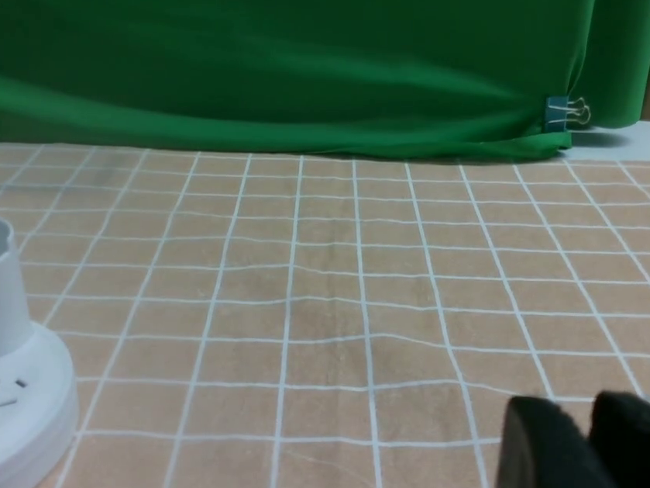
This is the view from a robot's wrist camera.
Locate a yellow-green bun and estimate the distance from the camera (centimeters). no yellow-green bun visible
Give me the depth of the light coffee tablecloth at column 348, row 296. about 43.6 centimetres
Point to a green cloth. column 239, row 56
